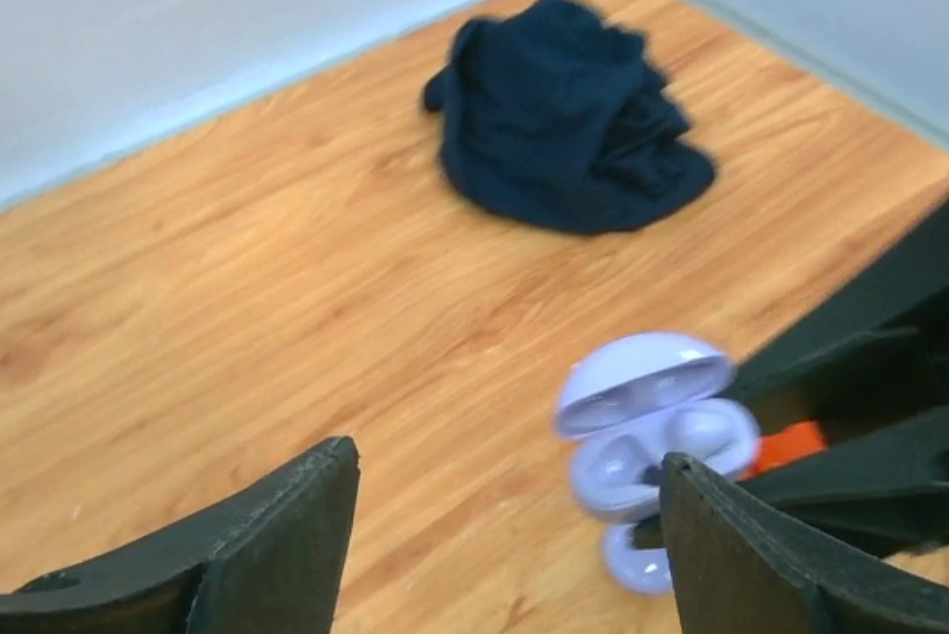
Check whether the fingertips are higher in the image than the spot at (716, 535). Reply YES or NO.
YES

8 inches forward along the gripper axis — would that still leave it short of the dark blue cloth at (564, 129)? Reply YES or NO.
YES

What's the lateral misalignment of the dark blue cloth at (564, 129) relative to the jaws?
1.3 inches to the right

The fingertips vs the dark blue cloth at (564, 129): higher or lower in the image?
lower

